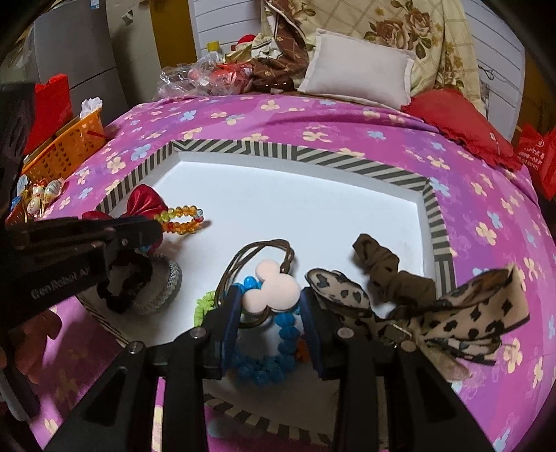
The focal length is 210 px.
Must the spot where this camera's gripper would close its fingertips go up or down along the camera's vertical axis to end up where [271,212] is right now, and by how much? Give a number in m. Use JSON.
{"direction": "up", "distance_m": 0.059}

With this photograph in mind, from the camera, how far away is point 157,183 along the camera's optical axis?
252mm

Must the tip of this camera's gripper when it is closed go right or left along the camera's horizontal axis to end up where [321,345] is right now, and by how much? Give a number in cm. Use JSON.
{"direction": "right", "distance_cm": 1.9}

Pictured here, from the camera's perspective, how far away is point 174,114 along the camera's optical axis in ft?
1.657

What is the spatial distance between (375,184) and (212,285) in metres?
0.186

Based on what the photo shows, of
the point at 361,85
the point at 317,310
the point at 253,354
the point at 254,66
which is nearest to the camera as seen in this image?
the point at 317,310

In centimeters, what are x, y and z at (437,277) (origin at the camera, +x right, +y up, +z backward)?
(12.5, -3.0, -11.9)

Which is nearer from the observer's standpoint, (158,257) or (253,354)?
(253,354)

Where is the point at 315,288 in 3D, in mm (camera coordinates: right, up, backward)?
(26, -28, -115)

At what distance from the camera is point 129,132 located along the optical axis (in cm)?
45.9

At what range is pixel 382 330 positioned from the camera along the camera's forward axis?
0.330 ft

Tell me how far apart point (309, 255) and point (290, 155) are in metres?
0.116

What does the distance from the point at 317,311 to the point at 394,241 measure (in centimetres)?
11.7

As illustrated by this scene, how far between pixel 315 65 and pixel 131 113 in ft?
2.342

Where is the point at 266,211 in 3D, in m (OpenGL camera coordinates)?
(-0.002, 0.025, -0.198)

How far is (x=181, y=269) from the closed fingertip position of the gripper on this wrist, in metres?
0.081

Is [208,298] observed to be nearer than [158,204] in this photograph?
Yes

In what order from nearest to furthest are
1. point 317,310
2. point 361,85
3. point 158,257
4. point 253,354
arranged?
point 317,310 → point 253,354 → point 158,257 → point 361,85

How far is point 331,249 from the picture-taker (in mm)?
165

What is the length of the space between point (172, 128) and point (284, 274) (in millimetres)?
455

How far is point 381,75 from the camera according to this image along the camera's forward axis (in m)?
0.501

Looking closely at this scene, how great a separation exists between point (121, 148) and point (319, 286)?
52.7cm

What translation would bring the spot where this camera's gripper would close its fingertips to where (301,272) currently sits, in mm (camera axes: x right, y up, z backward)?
(23, 11, -26)

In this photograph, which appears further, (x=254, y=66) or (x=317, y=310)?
(x=254, y=66)

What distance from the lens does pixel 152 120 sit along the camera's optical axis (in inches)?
19.69

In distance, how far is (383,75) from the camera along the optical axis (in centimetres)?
49.9

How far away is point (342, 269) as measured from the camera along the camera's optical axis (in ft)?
0.503
